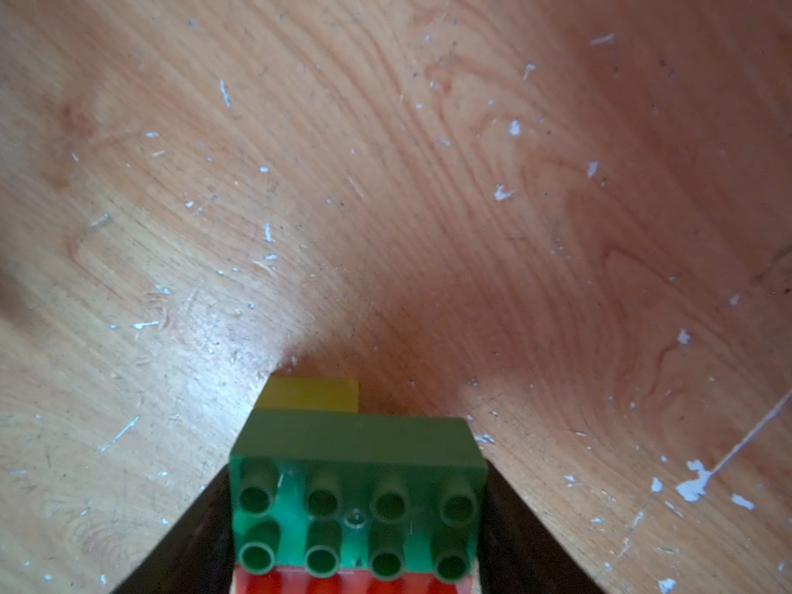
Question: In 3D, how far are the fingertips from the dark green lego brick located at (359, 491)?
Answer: Roughly 1.8 centimeters

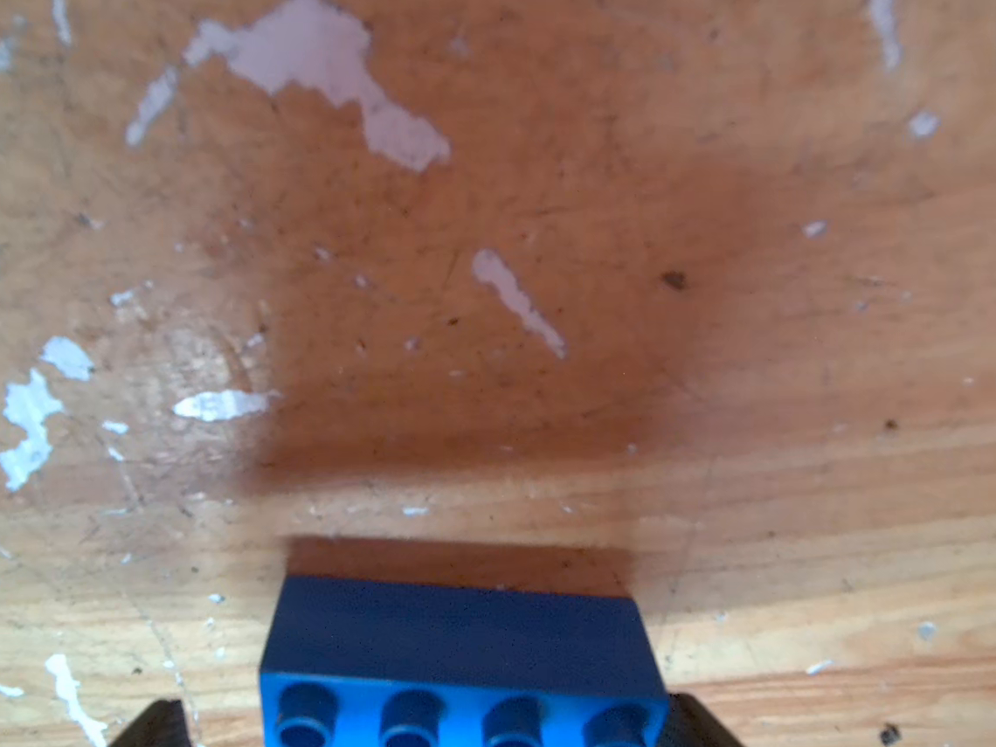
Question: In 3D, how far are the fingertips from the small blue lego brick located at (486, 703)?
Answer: Roughly 1.2 centimeters

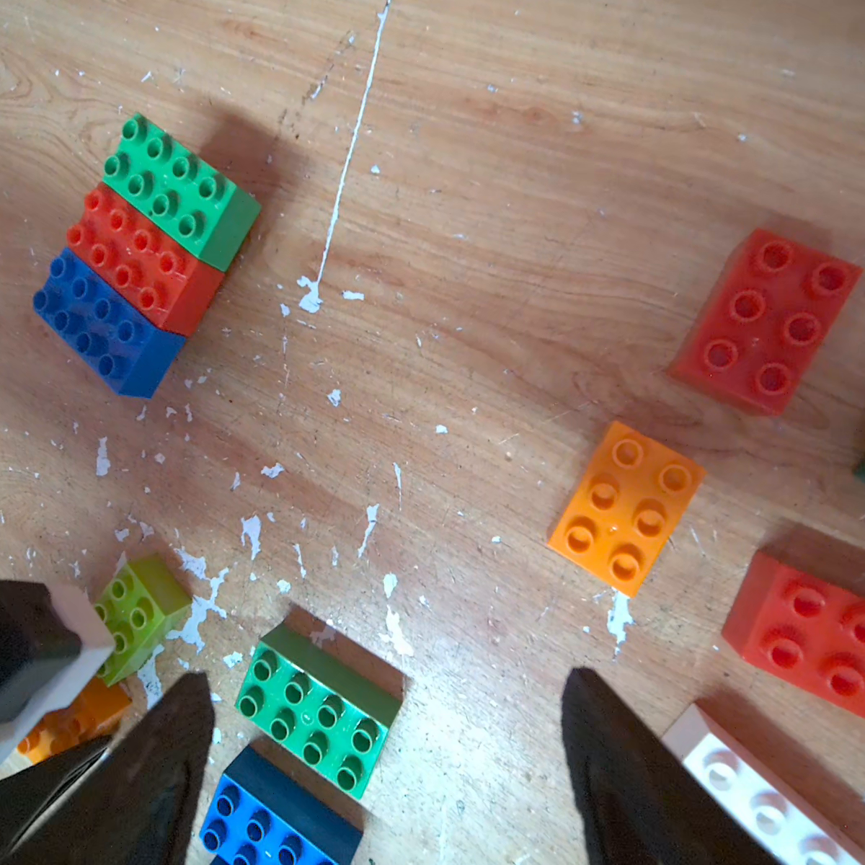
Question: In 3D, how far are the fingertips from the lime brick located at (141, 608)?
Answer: Roughly 17.6 centimeters

